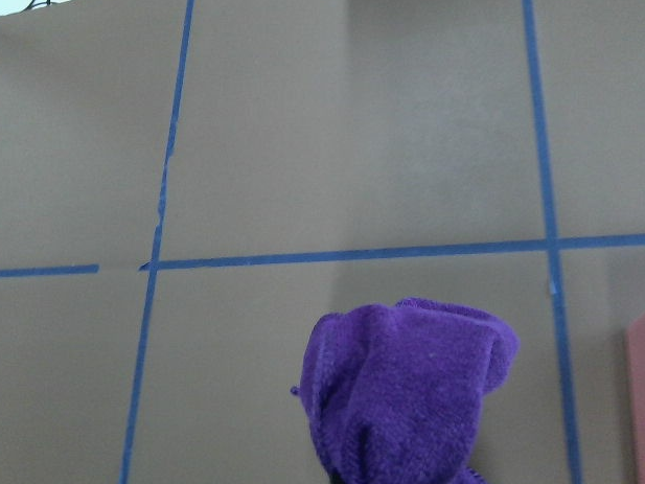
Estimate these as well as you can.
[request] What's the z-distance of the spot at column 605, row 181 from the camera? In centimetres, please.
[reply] That's 42.7 centimeters.
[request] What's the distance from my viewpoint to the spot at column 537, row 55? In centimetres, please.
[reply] It's roughly 47.6 centimeters from the lens.
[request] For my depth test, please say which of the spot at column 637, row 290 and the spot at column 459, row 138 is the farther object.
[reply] The spot at column 459, row 138 lies farther out.
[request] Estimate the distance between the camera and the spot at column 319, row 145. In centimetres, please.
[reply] I'd estimate 51.3 centimeters.
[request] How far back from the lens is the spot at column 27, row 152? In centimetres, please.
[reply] Approximately 62.5 centimeters.
